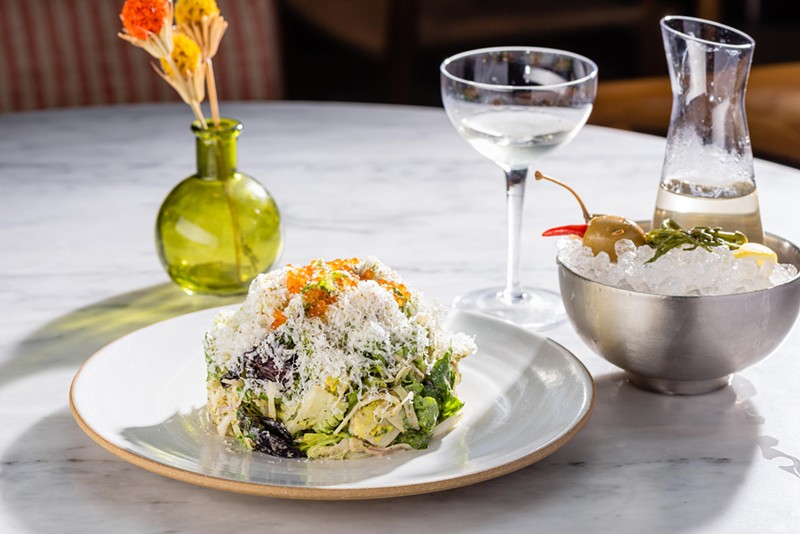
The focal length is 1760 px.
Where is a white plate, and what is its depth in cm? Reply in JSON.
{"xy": [186, 445], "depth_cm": 83.9}
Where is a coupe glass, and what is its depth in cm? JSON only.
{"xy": [516, 141], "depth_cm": 102.4}
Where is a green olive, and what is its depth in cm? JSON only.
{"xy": [611, 234], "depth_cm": 91.7}
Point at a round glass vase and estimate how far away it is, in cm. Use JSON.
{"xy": [218, 220], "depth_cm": 104.8}
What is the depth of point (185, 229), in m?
1.04
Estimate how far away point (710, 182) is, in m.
0.96
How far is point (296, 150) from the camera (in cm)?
135.8
